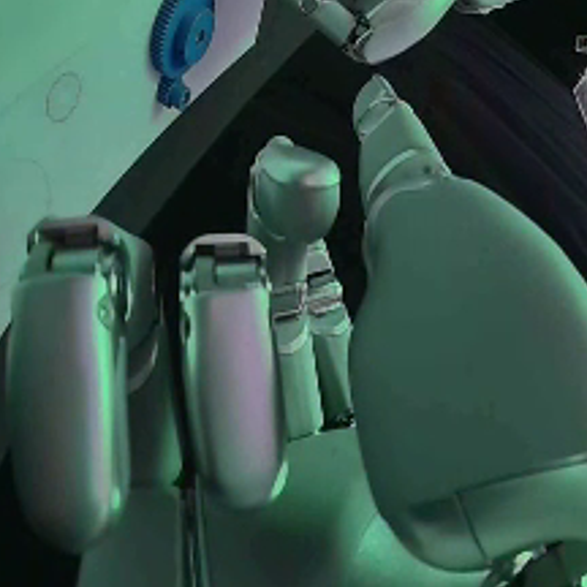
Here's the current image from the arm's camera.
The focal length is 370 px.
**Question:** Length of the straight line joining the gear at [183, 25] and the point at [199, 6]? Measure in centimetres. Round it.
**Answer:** Approximately 2 centimeters

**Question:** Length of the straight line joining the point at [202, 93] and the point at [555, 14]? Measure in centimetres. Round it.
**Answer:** Approximately 325 centimeters

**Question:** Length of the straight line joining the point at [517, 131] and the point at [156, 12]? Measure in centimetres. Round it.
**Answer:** Approximately 179 centimeters

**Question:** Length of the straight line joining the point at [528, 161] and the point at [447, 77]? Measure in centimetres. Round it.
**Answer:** Approximately 50 centimeters

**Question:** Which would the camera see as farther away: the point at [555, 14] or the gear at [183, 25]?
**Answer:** The point at [555, 14]

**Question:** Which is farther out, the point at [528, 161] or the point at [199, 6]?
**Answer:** The point at [528, 161]

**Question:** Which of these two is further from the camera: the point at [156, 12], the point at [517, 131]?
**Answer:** The point at [517, 131]

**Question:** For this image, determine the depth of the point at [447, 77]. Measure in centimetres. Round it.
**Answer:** Approximately 142 centimeters

